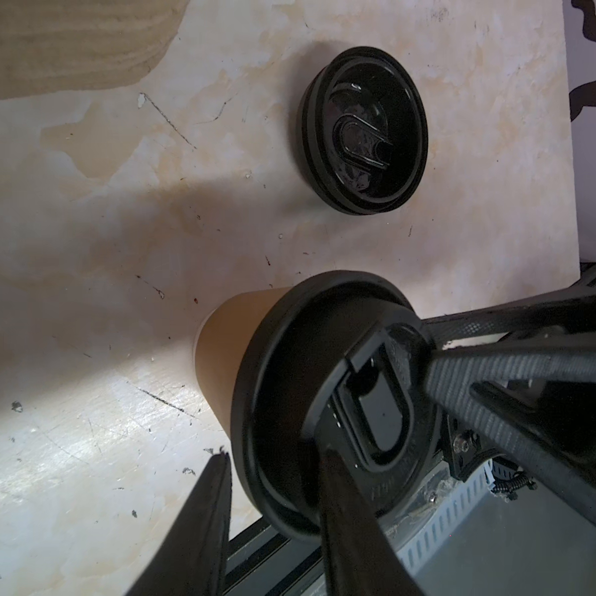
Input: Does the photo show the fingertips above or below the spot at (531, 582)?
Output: above
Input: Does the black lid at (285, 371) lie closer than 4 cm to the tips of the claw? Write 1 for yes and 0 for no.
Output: 1
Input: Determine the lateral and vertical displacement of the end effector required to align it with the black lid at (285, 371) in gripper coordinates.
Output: 0.5 cm right, then 2.2 cm up
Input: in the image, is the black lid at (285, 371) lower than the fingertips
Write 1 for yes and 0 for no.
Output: 0
